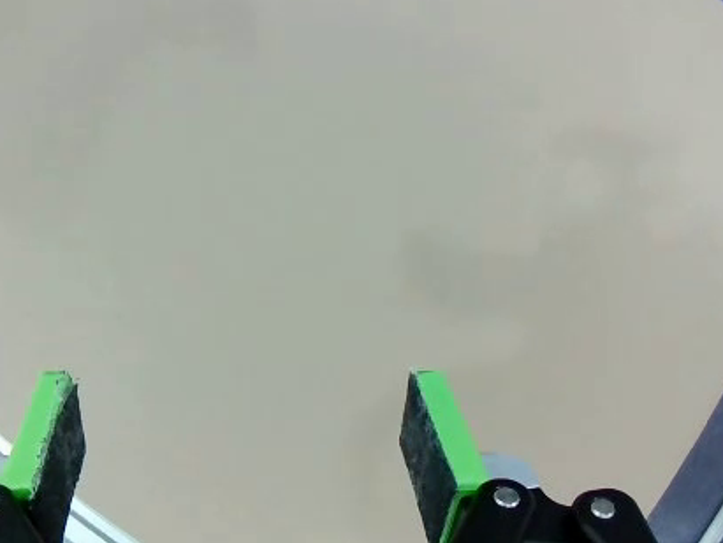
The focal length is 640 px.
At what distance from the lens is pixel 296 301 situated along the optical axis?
0.405 meters

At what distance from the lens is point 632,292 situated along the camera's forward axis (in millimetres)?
428

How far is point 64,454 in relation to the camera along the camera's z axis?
0.121 metres

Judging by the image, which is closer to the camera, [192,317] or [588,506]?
[588,506]

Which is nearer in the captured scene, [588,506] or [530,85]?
[588,506]

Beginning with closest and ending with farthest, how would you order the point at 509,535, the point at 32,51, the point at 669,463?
the point at 509,535 < the point at 32,51 < the point at 669,463

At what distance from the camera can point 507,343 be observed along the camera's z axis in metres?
0.419

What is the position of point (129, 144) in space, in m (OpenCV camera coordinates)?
(-0.153, -0.084, 0.395)

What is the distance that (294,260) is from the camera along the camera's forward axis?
405 millimetres

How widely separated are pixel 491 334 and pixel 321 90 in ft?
0.648

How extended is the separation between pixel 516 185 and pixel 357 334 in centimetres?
14.6

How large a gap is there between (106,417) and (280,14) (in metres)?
0.298

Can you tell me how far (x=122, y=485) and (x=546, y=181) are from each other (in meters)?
0.355

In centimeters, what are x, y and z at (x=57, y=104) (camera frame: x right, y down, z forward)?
(-20.5, -11.3, 38.7)

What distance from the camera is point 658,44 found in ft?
1.431

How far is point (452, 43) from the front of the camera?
41.8 centimetres

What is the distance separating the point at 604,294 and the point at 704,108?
0.173 metres

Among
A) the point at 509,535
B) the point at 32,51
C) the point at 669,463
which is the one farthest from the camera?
the point at 669,463

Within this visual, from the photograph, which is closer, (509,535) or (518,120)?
(509,535)

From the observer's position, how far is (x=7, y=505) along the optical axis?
9.2 centimetres

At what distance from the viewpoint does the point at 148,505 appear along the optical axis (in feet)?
1.298

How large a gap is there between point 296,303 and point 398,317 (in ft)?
0.218

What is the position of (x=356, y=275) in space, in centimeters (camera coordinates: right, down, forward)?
(-0.3, 0.2, 40.9)
